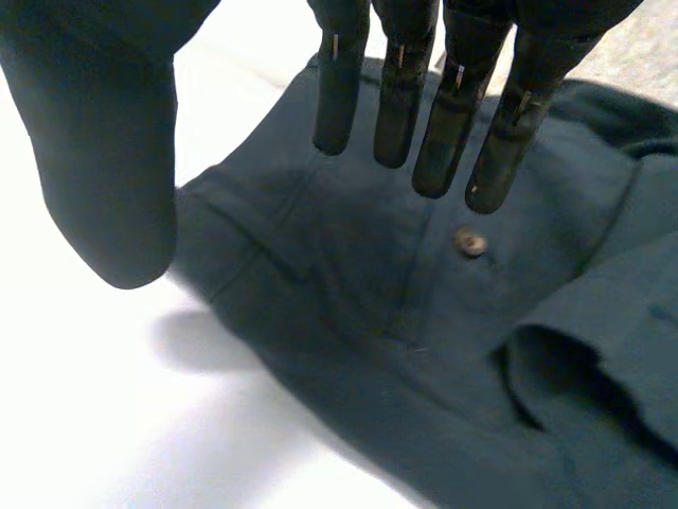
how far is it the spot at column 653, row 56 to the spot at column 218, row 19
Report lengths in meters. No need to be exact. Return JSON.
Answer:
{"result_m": 0.64}
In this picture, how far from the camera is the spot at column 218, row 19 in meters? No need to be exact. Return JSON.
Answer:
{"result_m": 0.41}
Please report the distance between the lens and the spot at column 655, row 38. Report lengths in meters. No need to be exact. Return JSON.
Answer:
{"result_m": 0.62}
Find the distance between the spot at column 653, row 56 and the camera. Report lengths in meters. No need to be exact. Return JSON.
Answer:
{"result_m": 0.63}
